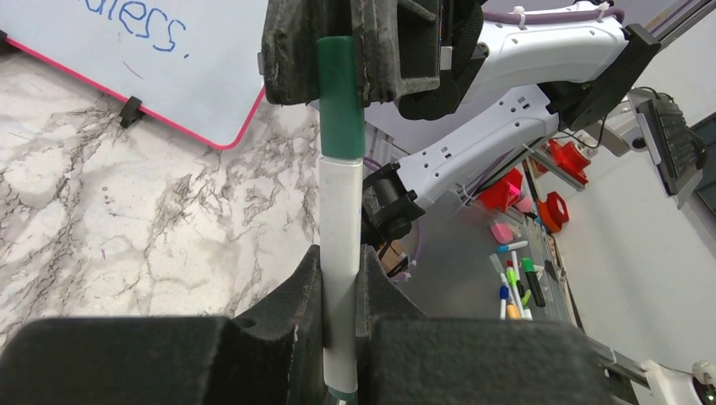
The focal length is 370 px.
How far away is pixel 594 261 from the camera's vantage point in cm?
247.6

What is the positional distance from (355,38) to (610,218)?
9.768 ft

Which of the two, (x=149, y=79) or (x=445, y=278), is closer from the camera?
(x=149, y=79)

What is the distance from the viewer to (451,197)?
814mm

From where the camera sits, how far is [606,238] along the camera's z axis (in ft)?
8.073

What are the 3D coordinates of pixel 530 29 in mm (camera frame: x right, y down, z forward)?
(144, -151, 309)

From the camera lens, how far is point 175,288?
397mm

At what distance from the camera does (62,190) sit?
15.39 inches

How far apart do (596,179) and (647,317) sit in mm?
1100

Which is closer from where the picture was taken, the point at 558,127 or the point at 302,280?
the point at 302,280

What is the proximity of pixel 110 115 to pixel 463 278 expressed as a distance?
0.609 m

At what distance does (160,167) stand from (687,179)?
84.8 cm

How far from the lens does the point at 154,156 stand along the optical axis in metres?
0.475

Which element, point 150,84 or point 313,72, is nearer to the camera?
point 313,72

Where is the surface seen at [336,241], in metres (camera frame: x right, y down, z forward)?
(-0.008, 0.011, 0.110)

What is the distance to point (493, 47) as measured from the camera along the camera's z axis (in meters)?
0.284

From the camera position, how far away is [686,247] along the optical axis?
2022 mm

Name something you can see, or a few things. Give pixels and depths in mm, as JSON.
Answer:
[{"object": "short green plastic cap", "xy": [340, 96], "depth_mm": 89}]
